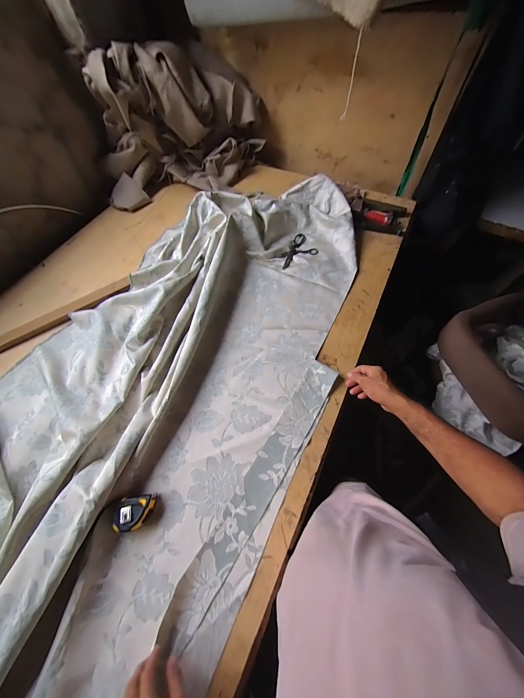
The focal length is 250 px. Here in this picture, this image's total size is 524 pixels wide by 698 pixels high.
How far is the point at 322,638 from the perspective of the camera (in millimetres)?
270

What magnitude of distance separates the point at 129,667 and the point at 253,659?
239mm

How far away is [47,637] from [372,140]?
175.7 centimetres

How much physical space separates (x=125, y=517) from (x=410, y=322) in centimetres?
159.4

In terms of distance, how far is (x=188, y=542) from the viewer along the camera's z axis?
556 millimetres

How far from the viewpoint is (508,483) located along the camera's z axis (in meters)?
0.345

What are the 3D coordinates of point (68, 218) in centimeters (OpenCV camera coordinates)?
(-85.1, -57.4, 110.4)

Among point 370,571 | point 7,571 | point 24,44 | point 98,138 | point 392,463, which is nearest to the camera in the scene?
point 370,571

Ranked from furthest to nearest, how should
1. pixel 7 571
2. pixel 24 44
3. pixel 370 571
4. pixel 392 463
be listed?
pixel 392 463 > pixel 24 44 > pixel 7 571 > pixel 370 571

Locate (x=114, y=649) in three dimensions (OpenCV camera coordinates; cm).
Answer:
(-28.6, 58.2, 48.5)

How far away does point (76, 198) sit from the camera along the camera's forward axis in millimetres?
1093

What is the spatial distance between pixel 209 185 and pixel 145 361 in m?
0.846

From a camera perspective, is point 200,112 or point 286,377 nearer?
point 286,377

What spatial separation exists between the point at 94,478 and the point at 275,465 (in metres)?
0.416

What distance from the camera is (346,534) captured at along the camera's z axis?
1.347 ft

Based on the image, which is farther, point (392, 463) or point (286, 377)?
point (392, 463)

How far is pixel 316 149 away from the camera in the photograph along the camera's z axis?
1.157 m

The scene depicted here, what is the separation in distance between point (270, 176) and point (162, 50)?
22.01 inches

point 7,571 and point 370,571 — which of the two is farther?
point 7,571

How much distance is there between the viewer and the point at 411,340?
1.521m

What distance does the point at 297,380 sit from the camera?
71.7cm

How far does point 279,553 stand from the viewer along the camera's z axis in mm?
545

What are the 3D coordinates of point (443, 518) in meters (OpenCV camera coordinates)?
(0.849, 0.791, 1.171)
